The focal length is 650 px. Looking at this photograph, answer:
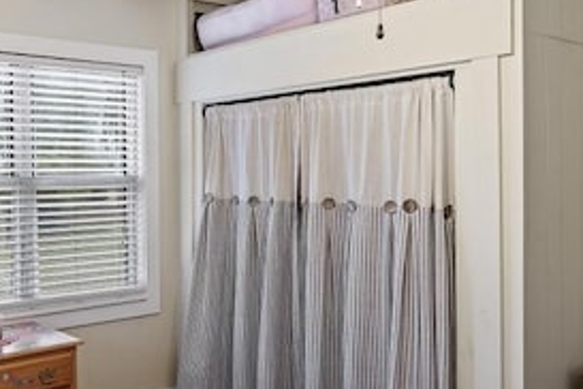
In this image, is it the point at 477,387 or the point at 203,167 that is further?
the point at 203,167

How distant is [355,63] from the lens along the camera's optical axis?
9.39ft

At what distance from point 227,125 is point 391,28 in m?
1.09

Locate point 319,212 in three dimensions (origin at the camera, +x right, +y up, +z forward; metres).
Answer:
(0.10, -0.08, 3.07)

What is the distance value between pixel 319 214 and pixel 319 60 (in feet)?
2.27

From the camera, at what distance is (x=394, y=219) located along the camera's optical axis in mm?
2804

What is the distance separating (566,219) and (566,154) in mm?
235

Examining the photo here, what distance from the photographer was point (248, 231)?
11.1ft

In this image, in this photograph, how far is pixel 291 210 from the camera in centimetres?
323

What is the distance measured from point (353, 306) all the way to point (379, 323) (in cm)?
12

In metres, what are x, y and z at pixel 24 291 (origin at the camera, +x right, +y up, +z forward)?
(-1.33, -0.49, 3.08)

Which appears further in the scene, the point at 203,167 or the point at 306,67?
the point at 203,167

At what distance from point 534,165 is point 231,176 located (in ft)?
4.90

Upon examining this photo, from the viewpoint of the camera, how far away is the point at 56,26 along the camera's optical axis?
311 cm

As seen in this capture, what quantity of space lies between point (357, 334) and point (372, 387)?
0.22 metres

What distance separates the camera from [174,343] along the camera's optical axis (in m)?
3.74

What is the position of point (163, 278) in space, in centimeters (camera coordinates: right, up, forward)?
(-74, -48, 367)

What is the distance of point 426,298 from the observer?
2683mm

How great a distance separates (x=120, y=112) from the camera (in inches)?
136

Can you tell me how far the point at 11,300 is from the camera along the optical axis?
302 cm

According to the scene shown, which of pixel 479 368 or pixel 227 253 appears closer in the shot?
pixel 479 368
